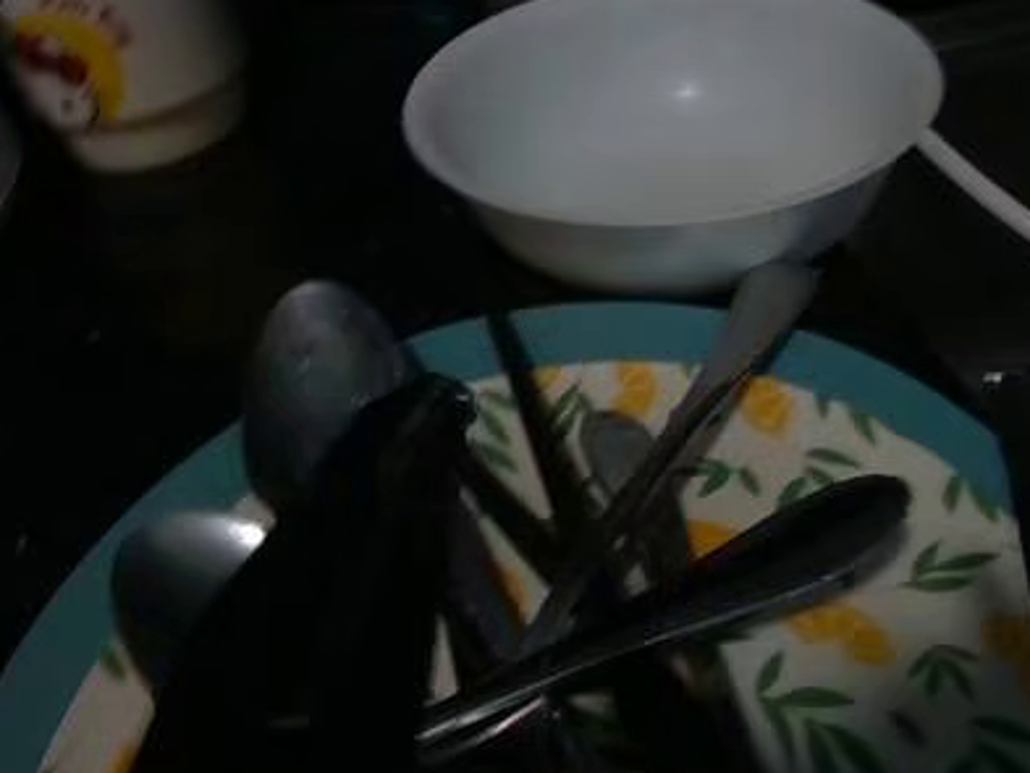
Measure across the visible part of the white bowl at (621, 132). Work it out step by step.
Actual size ≈ 14.8 cm
Edges: (404, 132), (923, 132)
Apparent size = 923 - 404 = 519 px
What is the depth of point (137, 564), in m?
0.219
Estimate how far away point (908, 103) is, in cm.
31.4
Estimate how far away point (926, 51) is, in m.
0.322
